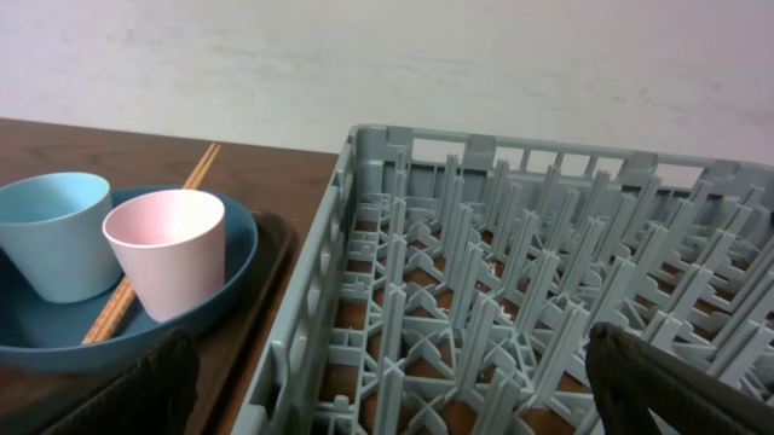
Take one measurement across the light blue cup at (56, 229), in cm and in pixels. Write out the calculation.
True size ≈ 10.0 cm
Edges: (49, 174), (66, 302)
Apparent size = √((66 - 49)² + (302 - 174)²) = 129 px
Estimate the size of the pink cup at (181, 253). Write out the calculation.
True size ≈ 8.9 cm
Edges: (150, 193), (205, 298)
Apparent size = √((205 - 150)² + (298 - 193)²) = 119 px
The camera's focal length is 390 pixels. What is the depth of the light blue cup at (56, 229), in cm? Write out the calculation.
Distance from the camera = focal length × true size / apparent size = 390 × 10.0 / 129 = 30.2 cm
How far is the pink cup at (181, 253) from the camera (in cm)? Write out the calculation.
Distance from the camera = focal length × true size / apparent size = 390 × 8.9 / 119 = 29.2 cm
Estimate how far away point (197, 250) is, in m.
0.259
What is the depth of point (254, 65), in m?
0.549
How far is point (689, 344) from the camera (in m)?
0.305
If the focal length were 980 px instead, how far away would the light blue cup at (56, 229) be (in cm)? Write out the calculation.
Distance from the camera = focal length × true size / apparent size = 980 × 10.0 / 129 = 76.0 cm
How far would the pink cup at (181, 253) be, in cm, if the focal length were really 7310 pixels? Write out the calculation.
Distance from the camera = focal length × true size / apparent size = 7310 × 8.9 / 119 = 546.7 cm
